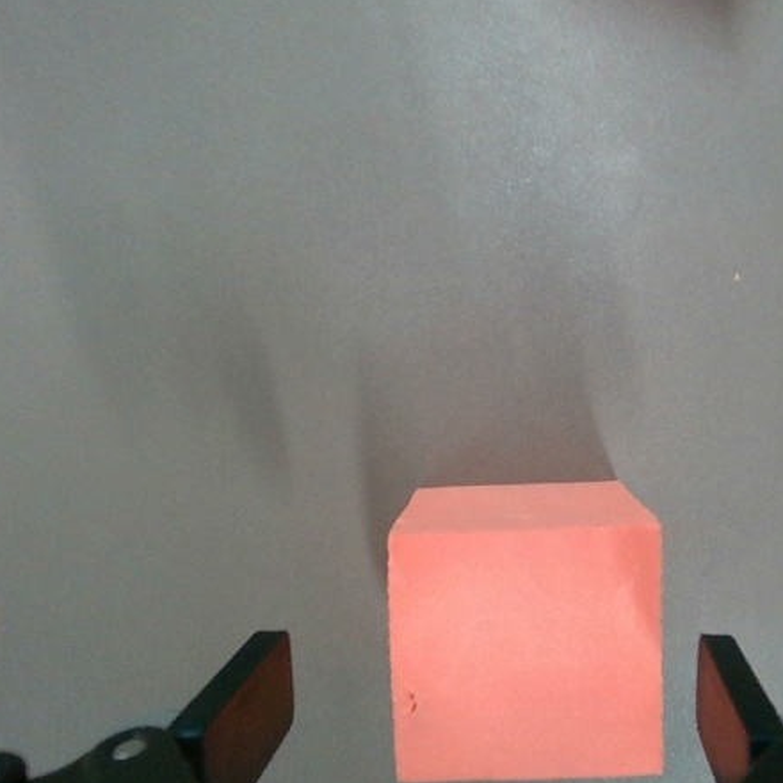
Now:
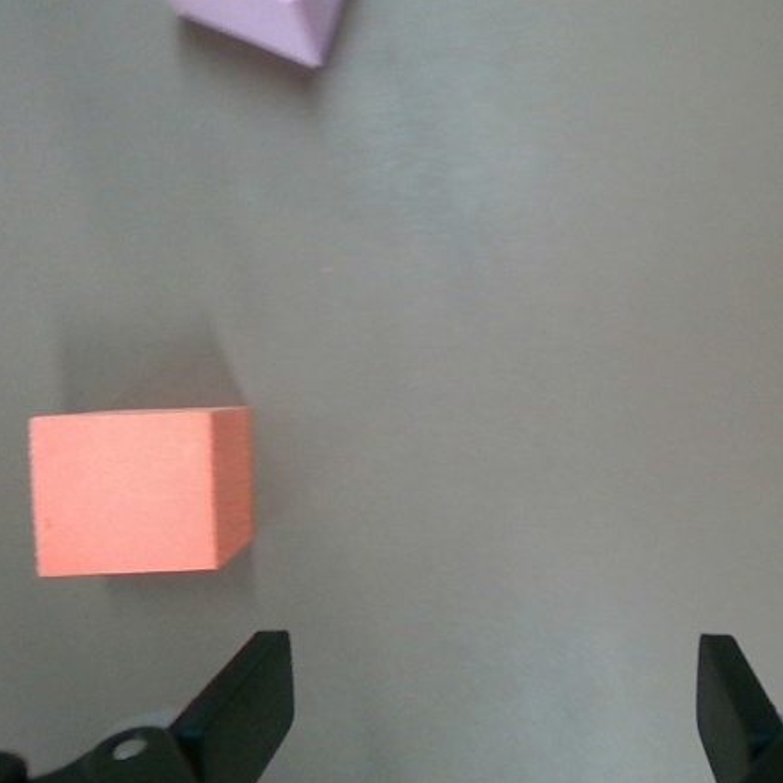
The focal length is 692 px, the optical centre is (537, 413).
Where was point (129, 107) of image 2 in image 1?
[466, 41]
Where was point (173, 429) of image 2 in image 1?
[604, 553]
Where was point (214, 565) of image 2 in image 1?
[659, 768]
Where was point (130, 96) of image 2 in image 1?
[469, 25]
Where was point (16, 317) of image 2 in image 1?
[307, 353]
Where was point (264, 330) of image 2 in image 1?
[645, 369]
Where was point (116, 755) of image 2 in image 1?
on the gripper
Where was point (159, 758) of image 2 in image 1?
on the gripper
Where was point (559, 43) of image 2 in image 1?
out of view
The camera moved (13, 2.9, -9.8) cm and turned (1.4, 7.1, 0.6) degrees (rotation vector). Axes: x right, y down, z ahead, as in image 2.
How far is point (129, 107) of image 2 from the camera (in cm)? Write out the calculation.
Match in image 1: (466, 41)
Lens distortion: small
Corrected for the turn = (466, 41) rotated by (-1.4, -7.1, -0.6) degrees = (375, 56)
Parallax in x = 375 - 129 = 246 px
Pixels from centre = 375 - 537 = -162 px
Depth = (focal length * move right - pixels from centre * move ahead) / parallax = (692 * 13 - (-162) * (-9.8)) / 246 = (8996 - 1587.6) / 246 = 7408.4 / 246 = 30.1 cm
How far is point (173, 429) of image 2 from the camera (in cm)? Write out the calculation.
Match in image 1: (604, 553)
Lens distortion: small
Corrected for the turn = (604, 553) rotated by (-1.4, -7.1, -0.6) degrees = (520, 570)
Parallax in x = 520 - 173 = 347 px
Pixels from centre = 520 - 537 = -17 px
Depth = (focal length * move right - pixels from centre * move ahead) / parallax = (692 * 13 - (-17) * (-9.8)) / 347 = (8996 - 166.6) / 347 = 8829.4 / 347 = 25.4 cm
